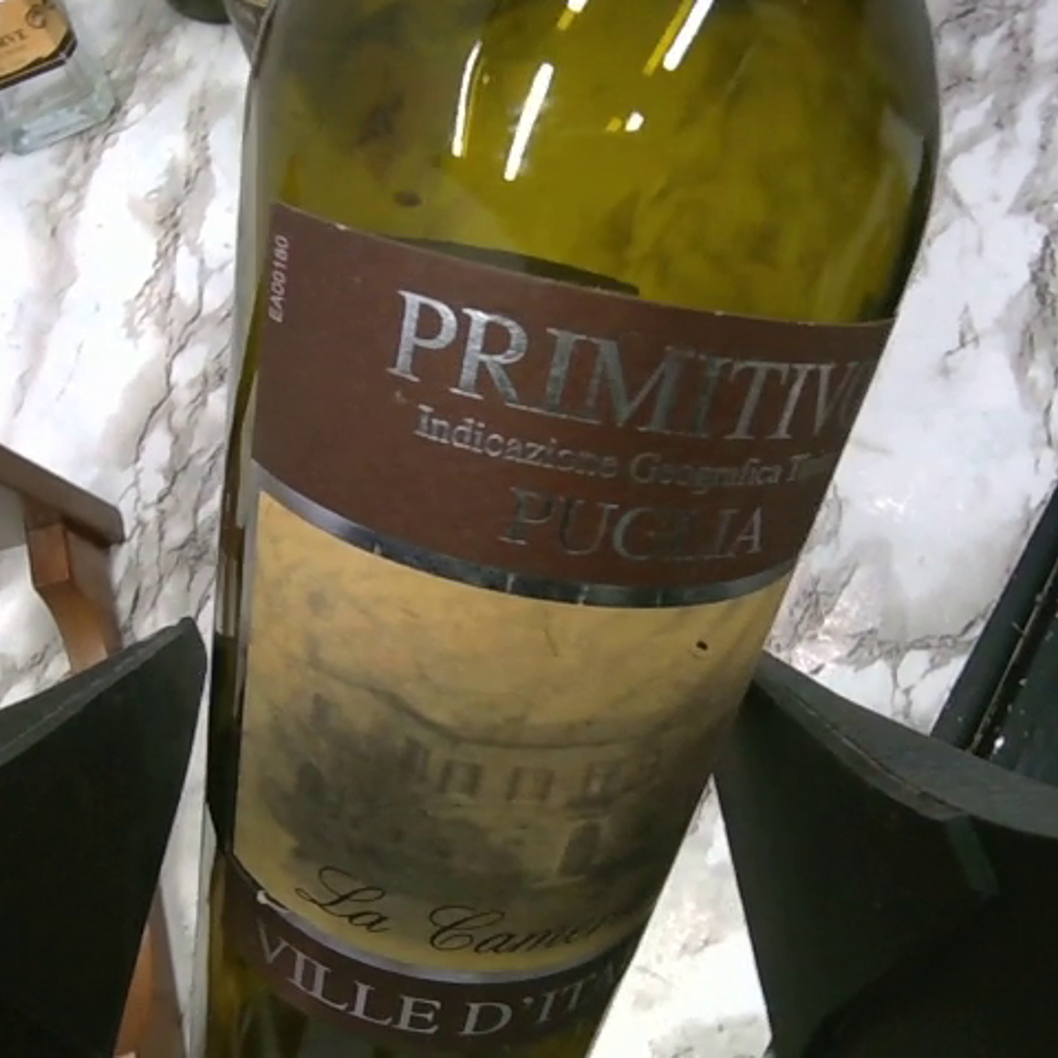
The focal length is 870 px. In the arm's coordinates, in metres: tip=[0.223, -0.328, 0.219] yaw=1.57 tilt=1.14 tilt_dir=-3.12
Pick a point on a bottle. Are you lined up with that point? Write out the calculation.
Bottle: at (580, 252)
Going straight down, the gripper lands at: (448, 649)
Gap right in the image ≈ 0.019 m
Gap up in the image ≈ 0.021 m
Image right, in the arm's axes = (cos(yaw), sin(yaw)) = (cos(1.57), sin(1.57)) = (0.001, 1.000)
Image up, in the arm's axes = (-sin(yaw), cos(yaw)) = (-1.000, 0.001)
Move = gap right × image right + gap up × image up = 0.019 × (0.001, 1.000) + 0.021 × (-1.000, 0.001) = (-0.021, 0.019) m
Goal = tip + move = (0.223, -0.328) + (-0.021, 0.019) = (0.202, -0.309) m
Length of the move = √((-0.021)² + 0.019²) = 0.028 m
Lined up (within 0.02 m)? 0.028 ≥ 0.02, so no
